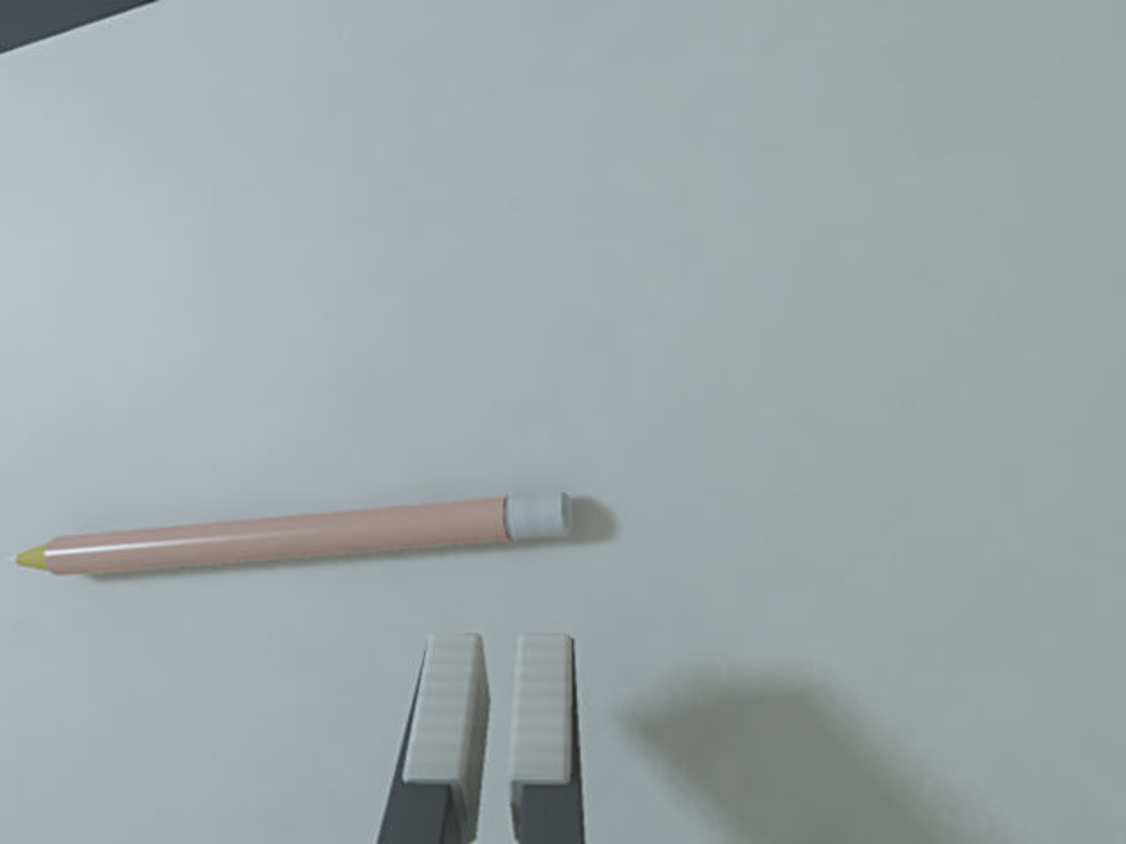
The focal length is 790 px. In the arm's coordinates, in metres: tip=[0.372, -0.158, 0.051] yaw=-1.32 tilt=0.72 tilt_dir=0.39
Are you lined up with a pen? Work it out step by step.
Pen: pixel (307, 535)
Going straight down, the gripper lands at: (536, 632)
Offset right in the picture ~ -0.042 m
Offset up in the picture ~ 0.018 m
Picture right, in the arm's axes = (cos(yaw), sin(yaw)) = (cos(-1.32), sin(-1.32)) = (0.248, -0.969)
Picture up, in the arm's axes = (-sin(yaw), cos(yaw)) = (0.969, 0.248)
Move = offset right * picture right + offset up * picture up = -0.042 * (0.248, -0.969) + 0.018 * (0.969, 0.248) = (0.007, 0.045) m
New position = tip + move = (0.372, -0.158) + (0.007, 0.045) = (0.379, -0.113) m
Length of the move = sqrt(0.007**2 + 0.045**2) = 0.046 m
Lined up (within 0.02 m)? 0.046 >= 0.02, so no
